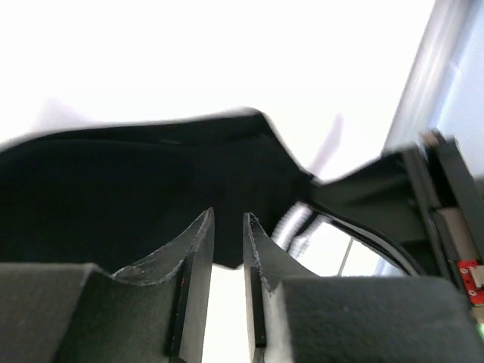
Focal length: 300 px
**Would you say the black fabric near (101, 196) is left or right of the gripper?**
left

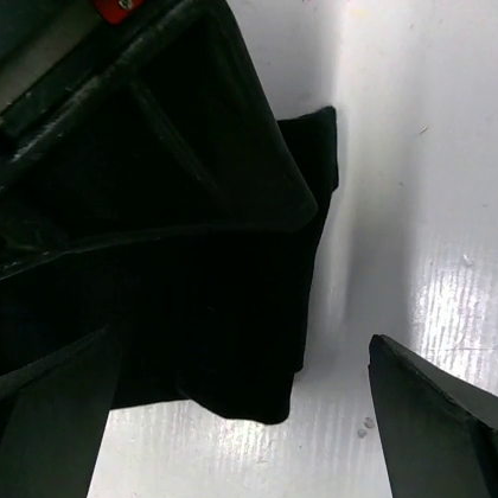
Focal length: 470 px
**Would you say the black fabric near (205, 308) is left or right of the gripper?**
left

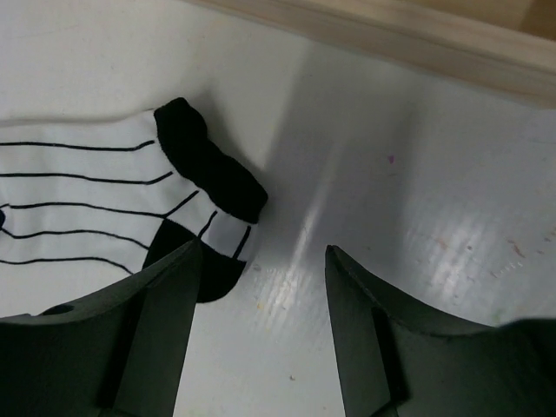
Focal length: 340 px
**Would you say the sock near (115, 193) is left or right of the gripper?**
left

